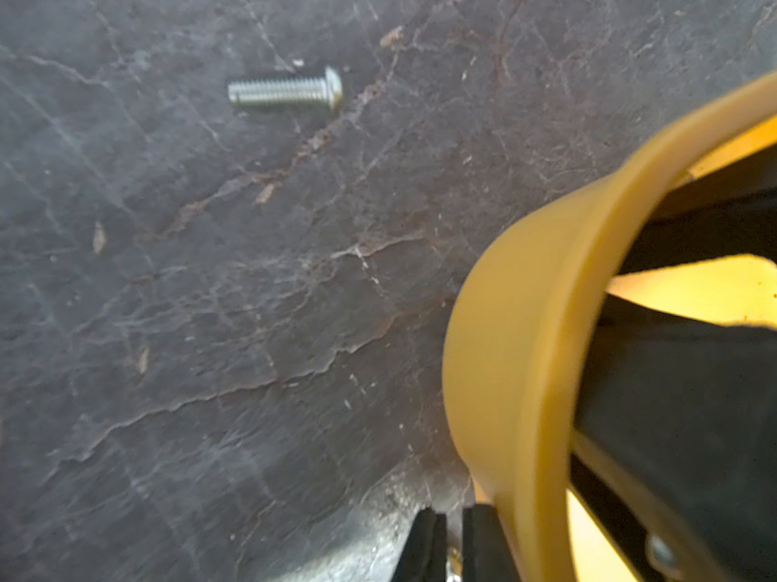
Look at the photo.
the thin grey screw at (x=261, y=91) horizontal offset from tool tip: 42 mm left
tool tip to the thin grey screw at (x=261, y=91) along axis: 48 mm
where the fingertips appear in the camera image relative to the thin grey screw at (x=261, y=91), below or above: below
